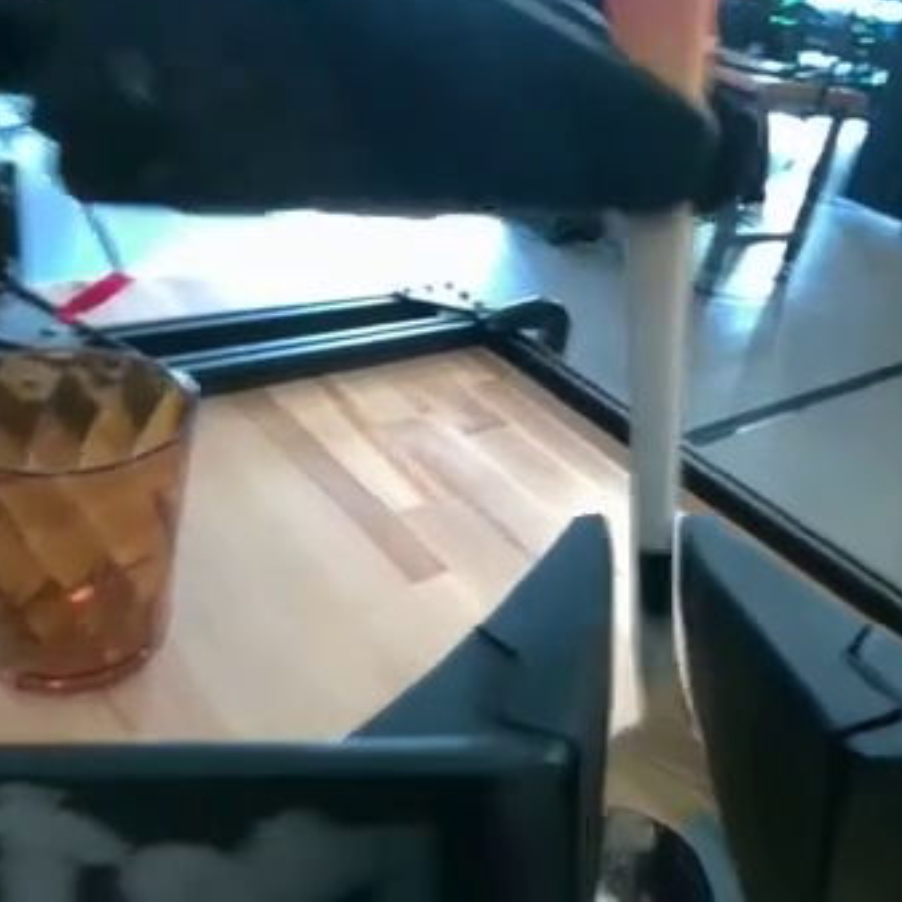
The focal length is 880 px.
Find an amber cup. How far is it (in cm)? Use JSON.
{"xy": [54, 429], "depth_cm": 33.8}
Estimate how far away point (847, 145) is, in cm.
443.0
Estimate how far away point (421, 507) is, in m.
0.488
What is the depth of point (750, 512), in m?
0.539
